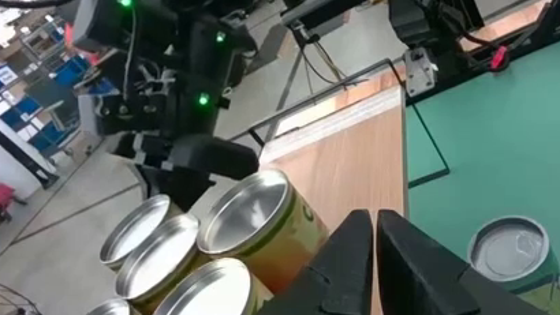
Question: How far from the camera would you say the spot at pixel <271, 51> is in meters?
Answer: roughly 4.56 m

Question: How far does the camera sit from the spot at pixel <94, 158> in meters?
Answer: roughly 5.52 m

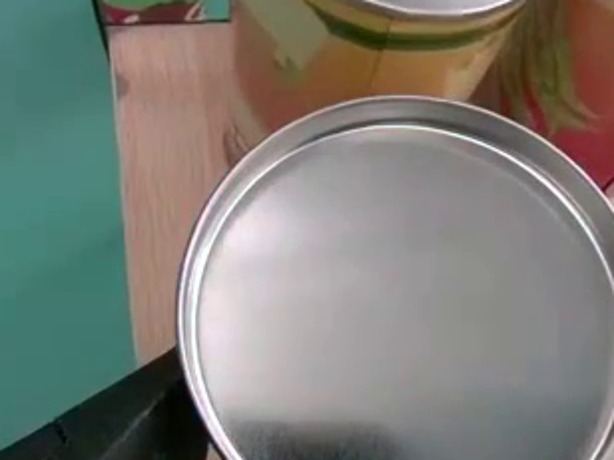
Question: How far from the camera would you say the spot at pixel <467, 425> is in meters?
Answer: roughly 0.09 m

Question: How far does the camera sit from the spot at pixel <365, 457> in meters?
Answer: roughly 0.09 m

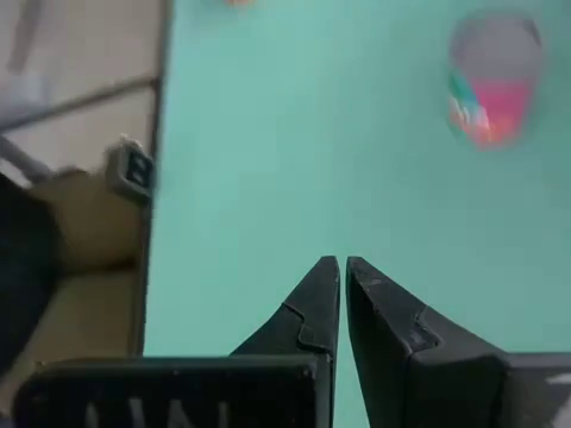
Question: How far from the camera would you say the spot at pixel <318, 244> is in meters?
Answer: roughly 0.34 m

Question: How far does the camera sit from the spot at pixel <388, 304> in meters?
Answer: roughly 0.07 m

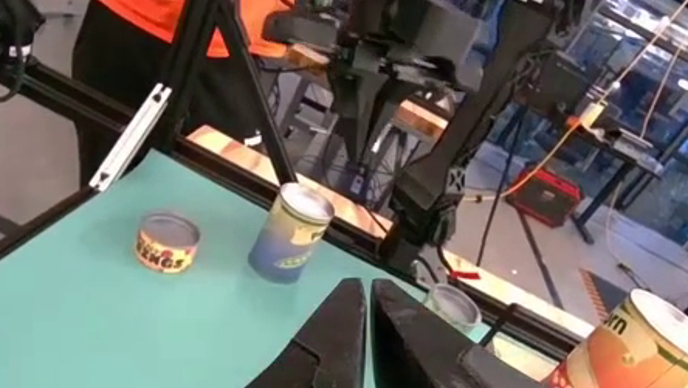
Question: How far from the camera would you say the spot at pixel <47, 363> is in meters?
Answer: roughly 0.37 m

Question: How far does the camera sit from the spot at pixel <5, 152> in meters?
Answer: roughly 1.89 m

